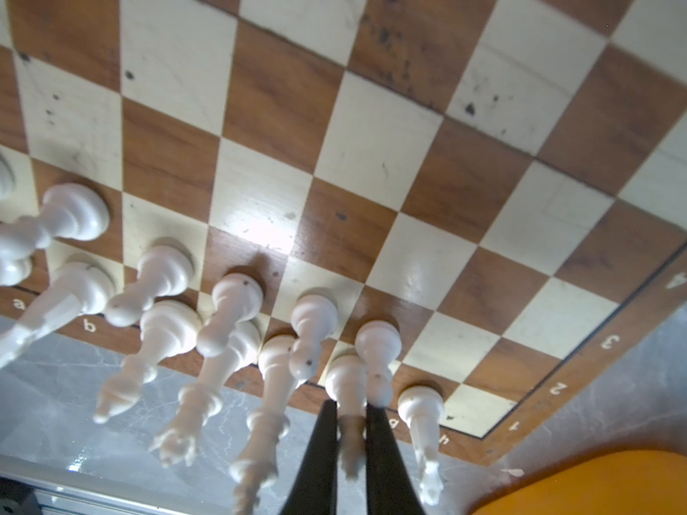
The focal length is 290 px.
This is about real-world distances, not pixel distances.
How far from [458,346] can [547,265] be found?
3.9 cm

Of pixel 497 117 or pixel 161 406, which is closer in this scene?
pixel 497 117

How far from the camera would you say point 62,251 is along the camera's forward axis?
0.323ft

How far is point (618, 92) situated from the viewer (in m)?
0.063

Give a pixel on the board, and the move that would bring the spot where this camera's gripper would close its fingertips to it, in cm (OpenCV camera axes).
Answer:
(395,134), offset (1.2, -7.7, -2.4)

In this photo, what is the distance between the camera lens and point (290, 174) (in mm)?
79

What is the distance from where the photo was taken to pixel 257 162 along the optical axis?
78mm

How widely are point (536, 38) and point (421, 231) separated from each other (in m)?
0.048

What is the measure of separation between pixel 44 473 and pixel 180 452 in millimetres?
256

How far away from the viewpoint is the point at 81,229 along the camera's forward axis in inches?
3.37

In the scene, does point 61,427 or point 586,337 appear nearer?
point 586,337

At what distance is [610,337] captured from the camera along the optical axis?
0.314ft

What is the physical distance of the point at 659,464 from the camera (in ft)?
0.438

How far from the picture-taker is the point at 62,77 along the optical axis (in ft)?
0.238

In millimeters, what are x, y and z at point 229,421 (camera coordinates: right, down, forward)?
(-64, 86, 166)

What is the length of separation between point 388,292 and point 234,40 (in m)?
0.075

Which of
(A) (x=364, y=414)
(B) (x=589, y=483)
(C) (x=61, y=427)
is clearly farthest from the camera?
(C) (x=61, y=427)

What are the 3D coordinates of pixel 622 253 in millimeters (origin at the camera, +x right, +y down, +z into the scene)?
(81, -1, 81)
